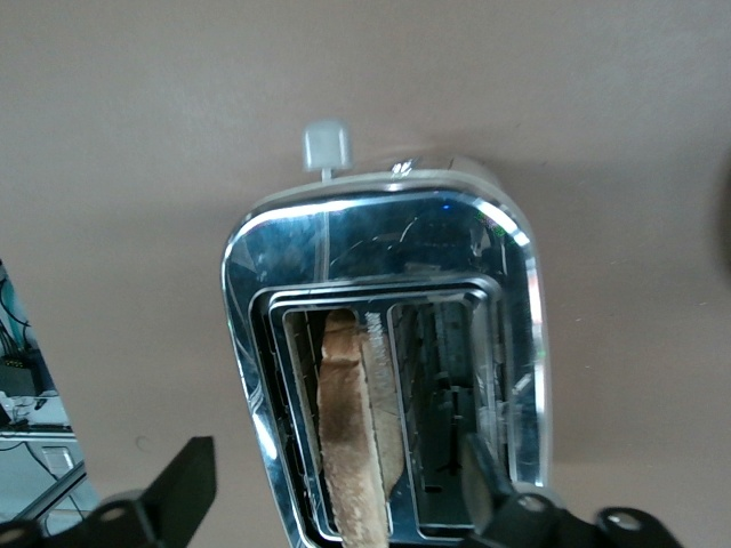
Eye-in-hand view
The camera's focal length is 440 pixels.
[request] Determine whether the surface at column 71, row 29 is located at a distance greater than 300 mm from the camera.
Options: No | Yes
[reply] Yes
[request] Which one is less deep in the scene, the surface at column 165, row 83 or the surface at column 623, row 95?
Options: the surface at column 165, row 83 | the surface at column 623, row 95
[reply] the surface at column 623, row 95
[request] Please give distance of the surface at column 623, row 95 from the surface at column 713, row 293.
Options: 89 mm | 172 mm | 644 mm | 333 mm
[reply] 172 mm
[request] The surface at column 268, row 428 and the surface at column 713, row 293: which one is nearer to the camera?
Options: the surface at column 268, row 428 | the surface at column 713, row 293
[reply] the surface at column 268, row 428
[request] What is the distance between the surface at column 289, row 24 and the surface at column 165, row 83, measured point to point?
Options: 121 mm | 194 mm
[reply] 121 mm
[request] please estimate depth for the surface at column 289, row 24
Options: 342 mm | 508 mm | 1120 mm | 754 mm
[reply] 342 mm
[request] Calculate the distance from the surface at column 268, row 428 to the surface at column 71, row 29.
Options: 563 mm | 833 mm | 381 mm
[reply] 381 mm
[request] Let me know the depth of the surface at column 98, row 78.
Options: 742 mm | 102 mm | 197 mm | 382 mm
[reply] 382 mm
